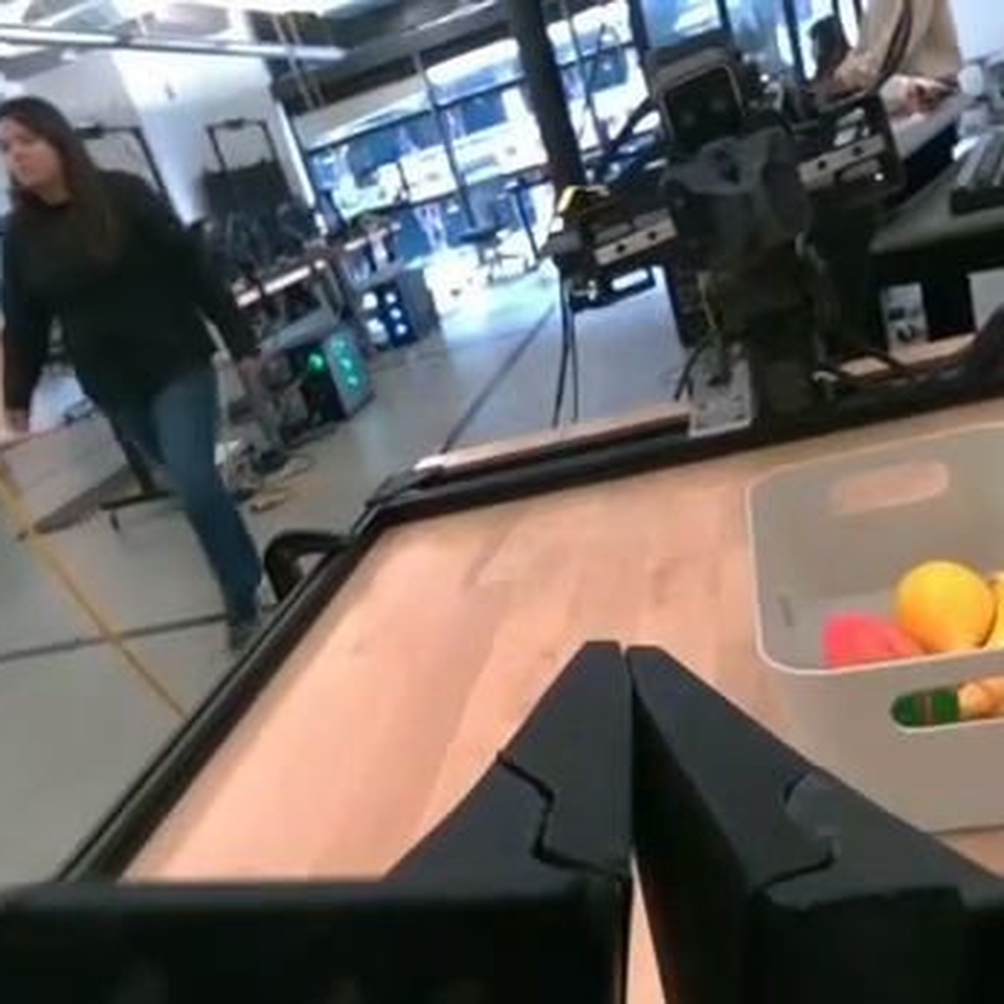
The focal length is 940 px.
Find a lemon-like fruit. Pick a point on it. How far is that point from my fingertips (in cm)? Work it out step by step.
Where the fingertips would meet: at (634, 696), depth ≈ 11.0 cm
Lemon-like fruit: at (944, 605), depth ≈ 41.2 cm
Ahead = object depth - fingertip depth = 41.2 - 11.0 = 30.2 cm
Right of the fingertips ≈ 16.4 cm
Down from the fingertips ≈ 1.3 cm
Straight-line distance = sqrt(ahead^2 + right^2 + down^2) = sqrt(30.2^2 + 16.4^2 + 1.3^2) = 34.4 cm
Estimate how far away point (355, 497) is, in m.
3.653
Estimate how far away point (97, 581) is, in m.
3.764
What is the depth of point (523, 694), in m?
0.513
